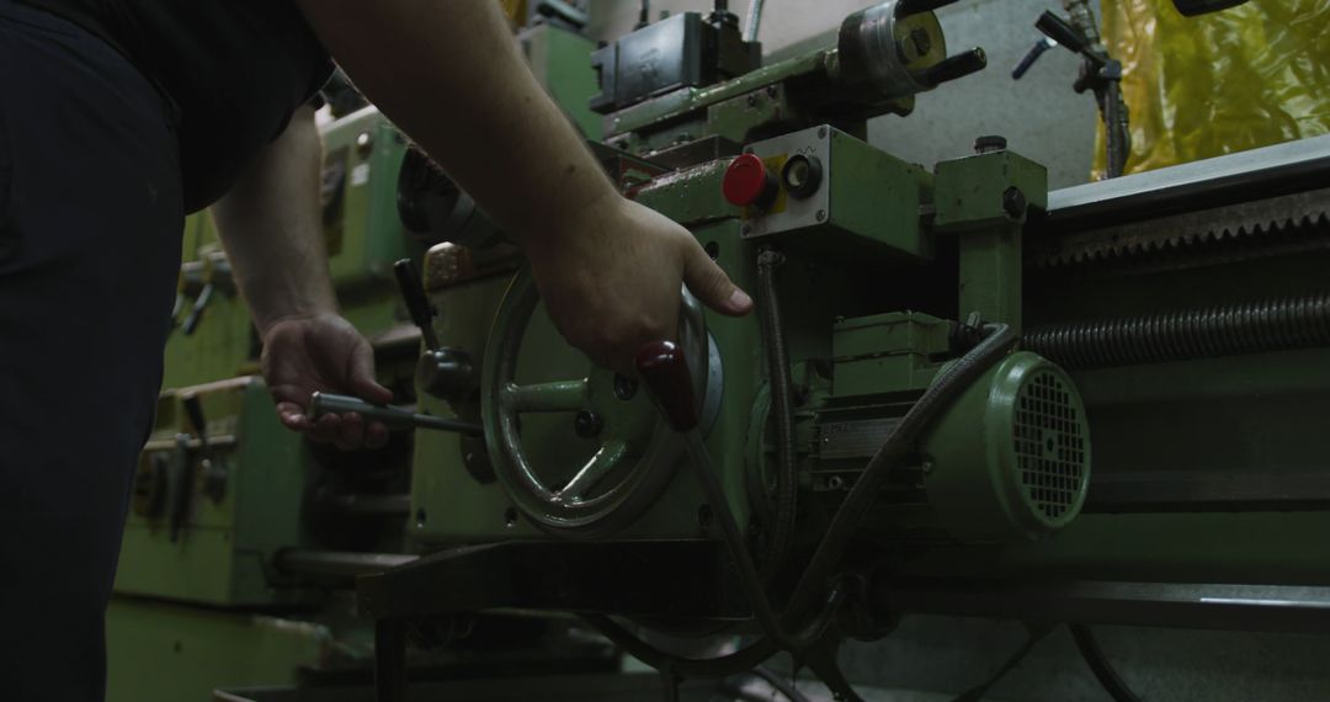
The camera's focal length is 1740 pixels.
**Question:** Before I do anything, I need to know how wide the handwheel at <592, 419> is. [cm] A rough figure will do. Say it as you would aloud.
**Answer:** Twenty-two centimetres

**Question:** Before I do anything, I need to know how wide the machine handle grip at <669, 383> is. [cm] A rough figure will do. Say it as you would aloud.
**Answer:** Three centimetres

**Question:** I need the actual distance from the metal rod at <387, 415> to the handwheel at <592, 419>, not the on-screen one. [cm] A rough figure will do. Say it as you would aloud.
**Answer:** Twenty centimetres

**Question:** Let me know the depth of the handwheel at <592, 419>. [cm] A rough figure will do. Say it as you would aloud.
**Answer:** One hundred fifty centimetres

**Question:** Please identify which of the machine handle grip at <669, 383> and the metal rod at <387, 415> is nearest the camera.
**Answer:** The machine handle grip

